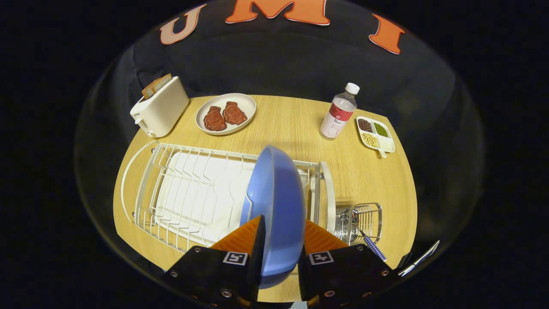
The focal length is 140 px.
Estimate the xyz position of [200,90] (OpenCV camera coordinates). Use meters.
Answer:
(-0.378, -0.383, 0.514)

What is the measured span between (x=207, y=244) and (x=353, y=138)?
50.1 cm

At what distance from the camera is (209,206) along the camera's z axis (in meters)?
0.263

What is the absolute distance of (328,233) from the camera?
0.303ft

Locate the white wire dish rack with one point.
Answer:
(188, 193)

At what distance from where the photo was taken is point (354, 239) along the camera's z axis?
224 mm

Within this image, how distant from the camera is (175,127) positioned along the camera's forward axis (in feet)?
1.262

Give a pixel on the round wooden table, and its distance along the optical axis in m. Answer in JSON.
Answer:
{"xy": [300, 125], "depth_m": 0.401}

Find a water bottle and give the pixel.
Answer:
[339, 113]

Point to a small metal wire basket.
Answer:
(360, 221)

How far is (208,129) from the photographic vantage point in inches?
14.29

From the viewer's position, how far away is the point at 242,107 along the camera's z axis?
1.383ft

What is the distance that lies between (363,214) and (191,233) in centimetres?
39.9

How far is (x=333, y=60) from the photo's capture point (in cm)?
33.4

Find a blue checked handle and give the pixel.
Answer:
(372, 247)

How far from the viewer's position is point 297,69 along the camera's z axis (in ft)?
1.317

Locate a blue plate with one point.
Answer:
(276, 201)

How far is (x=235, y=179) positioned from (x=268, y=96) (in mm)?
368

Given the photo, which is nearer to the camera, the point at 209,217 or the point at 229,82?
the point at 209,217

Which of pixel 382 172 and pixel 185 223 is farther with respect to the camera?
pixel 382 172

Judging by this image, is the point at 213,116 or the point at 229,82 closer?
the point at 213,116

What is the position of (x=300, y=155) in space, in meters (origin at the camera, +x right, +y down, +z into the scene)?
(0.054, -0.013, 0.347)

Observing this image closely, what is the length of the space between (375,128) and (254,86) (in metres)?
0.501
